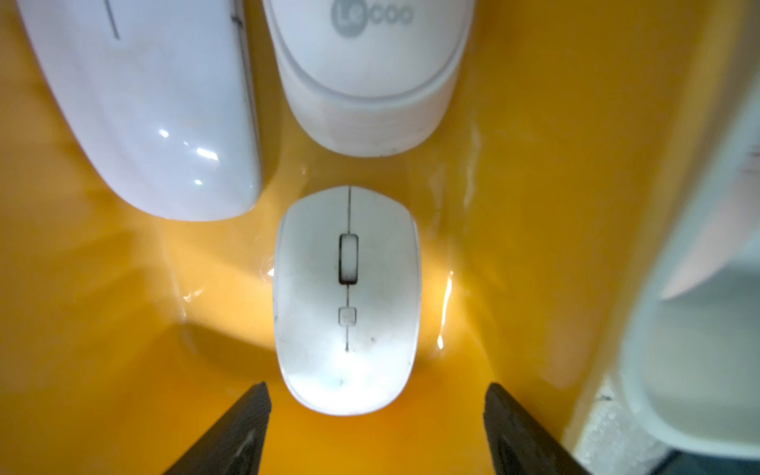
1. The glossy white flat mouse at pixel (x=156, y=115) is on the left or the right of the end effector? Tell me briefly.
Easy: left.
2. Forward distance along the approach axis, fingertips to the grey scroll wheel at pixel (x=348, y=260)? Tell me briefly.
2.2 centimeters from the fingertips.
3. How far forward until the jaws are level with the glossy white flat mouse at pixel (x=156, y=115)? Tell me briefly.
Around 3.2 centimeters forward.
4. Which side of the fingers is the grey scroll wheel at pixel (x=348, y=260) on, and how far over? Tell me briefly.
Just about 1.0 centimeters to the left.
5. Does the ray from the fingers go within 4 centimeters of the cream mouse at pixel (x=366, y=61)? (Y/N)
N
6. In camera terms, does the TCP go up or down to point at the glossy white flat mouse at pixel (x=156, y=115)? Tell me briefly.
Go up.
